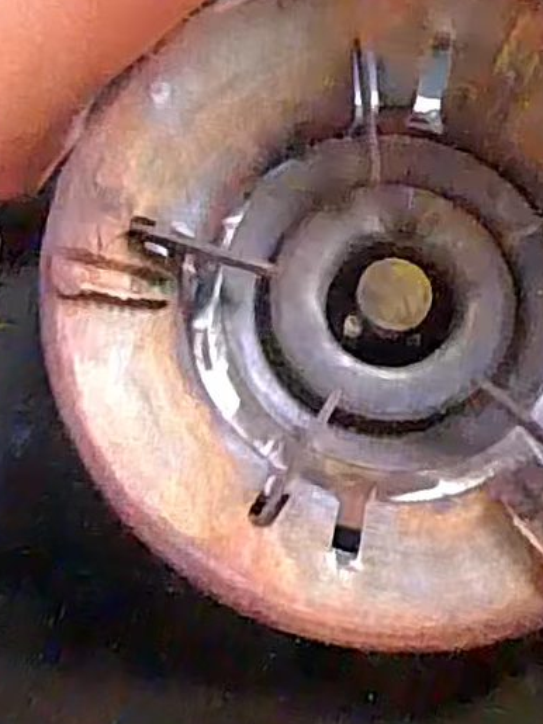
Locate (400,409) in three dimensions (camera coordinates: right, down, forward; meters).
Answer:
(0.050, 0.018, 0.372)

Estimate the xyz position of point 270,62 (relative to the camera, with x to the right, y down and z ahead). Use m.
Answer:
(0.000, -0.120, 0.375)

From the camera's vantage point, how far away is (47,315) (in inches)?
13.12

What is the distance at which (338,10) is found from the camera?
1.220ft

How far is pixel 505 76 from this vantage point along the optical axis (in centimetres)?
37.5

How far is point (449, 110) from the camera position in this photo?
386 mm

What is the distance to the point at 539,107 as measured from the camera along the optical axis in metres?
0.374

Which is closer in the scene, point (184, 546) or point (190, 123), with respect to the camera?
point (184, 546)

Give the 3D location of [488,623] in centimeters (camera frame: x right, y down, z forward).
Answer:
(6.9, 8.2, 31.0)

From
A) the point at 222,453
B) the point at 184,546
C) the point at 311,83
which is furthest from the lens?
the point at 311,83

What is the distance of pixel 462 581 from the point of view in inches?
12.70

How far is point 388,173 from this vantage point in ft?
1.298

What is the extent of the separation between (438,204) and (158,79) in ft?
0.409

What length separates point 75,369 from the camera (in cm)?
33.3

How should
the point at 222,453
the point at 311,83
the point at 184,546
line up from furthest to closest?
the point at 311,83
the point at 222,453
the point at 184,546

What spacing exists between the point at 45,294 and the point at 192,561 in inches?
4.08

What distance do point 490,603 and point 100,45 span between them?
242 mm

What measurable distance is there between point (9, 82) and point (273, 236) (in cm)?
11.9

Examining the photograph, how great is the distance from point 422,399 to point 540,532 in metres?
0.069

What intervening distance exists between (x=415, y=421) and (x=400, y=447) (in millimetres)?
12

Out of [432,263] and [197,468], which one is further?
[432,263]

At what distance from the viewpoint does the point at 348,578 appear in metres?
0.327

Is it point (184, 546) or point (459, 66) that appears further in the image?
point (459, 66)
